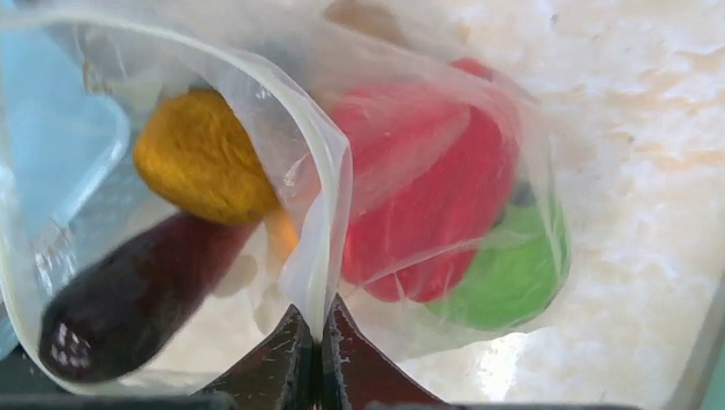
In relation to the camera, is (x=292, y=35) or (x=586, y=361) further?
(x=292, y=35)

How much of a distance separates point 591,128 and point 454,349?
15.3cm

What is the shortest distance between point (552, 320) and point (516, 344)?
2.5 cm

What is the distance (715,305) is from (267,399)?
1.008 feet

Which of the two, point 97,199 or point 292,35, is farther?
point 292,35

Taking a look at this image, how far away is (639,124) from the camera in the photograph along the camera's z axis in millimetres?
299

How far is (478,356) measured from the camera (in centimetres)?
29.9

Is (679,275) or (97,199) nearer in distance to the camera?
(97,199)

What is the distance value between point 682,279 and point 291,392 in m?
0.292

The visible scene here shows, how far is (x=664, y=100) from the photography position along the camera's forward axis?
299 mm

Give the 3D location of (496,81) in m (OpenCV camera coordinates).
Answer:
(0.079, -0.074, 0.307)

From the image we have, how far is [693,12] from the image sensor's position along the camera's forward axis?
30.1cm

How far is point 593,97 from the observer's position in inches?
11.90

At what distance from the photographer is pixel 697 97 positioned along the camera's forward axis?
11.72 inches

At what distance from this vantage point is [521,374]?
0.296 meters

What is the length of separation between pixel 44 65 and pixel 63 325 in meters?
0.243

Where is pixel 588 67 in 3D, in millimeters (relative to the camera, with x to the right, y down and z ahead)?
(132, -80, 304)

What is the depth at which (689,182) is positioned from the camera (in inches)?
11.62

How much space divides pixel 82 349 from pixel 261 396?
0.359 ft

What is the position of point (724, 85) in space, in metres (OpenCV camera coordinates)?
(0.205, -0.067, 0.297)

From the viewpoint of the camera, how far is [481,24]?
0.310 m
